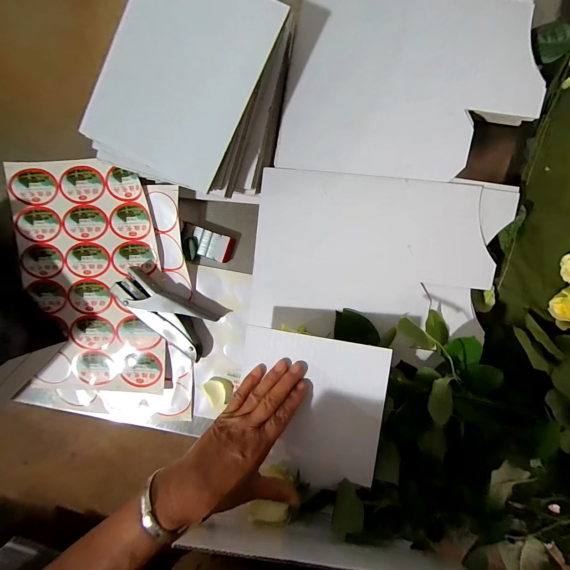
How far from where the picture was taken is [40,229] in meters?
0.406

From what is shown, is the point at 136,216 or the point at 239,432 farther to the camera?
the point at 136,216

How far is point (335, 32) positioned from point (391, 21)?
0.207ft

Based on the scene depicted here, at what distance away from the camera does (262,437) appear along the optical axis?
262 millimetres

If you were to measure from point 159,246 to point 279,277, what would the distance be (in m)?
0.179

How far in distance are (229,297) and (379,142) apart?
10.64 inches

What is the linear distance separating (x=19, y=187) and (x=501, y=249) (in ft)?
2.147

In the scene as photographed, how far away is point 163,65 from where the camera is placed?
0.292m

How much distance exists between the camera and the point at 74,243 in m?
0.385

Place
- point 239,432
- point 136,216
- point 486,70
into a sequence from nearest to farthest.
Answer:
point 239,432
point 486,70
point 136,216

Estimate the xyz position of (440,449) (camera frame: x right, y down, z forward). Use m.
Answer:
(0.168, 0.178, 0.293)

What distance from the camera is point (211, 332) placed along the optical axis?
1.272 feet

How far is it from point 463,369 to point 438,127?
0.908 ft

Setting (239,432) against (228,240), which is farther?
(228,240)

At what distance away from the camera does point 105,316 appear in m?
0.389

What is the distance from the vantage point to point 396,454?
295 millimetres

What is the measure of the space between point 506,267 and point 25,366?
64.7 cm

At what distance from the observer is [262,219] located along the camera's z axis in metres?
0.327

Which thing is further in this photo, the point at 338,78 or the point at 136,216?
the point at 136,216

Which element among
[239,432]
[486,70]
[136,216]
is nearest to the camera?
[239,432]

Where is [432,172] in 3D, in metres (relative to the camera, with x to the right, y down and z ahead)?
(0.168, -0.128, 0.309)

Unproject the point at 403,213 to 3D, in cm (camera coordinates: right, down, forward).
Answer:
(13.7, -8.3, 31.4)

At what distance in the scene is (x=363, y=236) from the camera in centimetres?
32.3
